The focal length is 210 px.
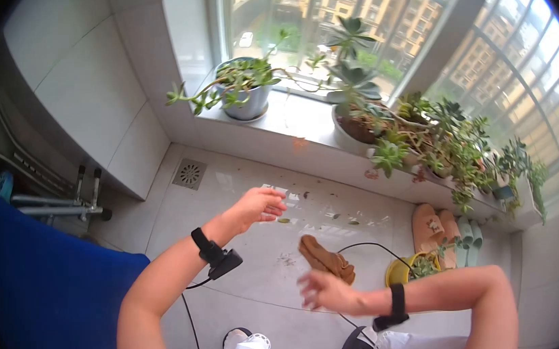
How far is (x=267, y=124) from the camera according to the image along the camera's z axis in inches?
23.40

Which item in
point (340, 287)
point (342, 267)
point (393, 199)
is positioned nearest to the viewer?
point (340, 287)

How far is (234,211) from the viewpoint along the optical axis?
0.351 metres

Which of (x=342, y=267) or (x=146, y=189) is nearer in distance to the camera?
(x=342, y=267)

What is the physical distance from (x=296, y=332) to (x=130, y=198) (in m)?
0.687

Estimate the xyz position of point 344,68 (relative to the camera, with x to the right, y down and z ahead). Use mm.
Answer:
(85, -142, 243)

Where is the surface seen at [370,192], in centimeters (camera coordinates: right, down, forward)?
(32.5, 6.1, 70.0)

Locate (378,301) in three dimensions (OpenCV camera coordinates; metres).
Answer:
(0.157, 0.198, 0.258)

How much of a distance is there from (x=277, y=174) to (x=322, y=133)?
0.203 metres

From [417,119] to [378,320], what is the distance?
1.765ft

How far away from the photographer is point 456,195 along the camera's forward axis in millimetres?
424

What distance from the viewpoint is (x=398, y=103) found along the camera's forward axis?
51.4cm

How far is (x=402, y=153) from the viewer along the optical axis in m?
0.368

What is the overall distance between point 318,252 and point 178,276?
40.9 cm

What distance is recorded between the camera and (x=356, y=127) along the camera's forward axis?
17.50 inches

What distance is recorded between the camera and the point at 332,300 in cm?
29.3

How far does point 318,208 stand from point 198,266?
0.455 m

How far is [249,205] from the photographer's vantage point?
37.2 centimetres

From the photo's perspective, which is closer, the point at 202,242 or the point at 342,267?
the point at 202,242

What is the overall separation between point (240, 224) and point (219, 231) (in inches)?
1.71

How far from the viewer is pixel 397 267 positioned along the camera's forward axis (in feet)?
1.884

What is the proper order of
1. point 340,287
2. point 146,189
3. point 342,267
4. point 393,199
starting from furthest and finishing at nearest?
point 393,199 > point 146,189 > point 342,267 > point 340,287
